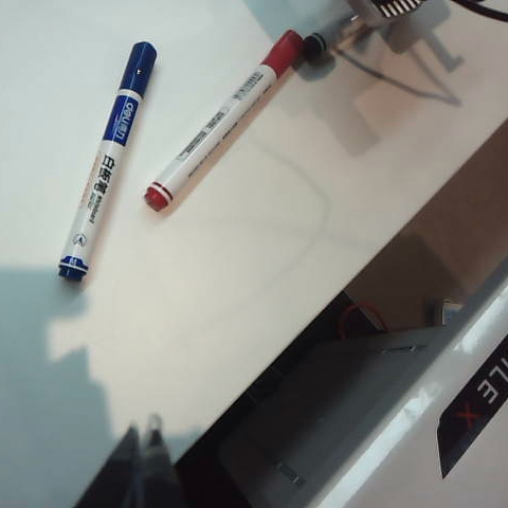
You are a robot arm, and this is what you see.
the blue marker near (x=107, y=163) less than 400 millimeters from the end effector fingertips yes
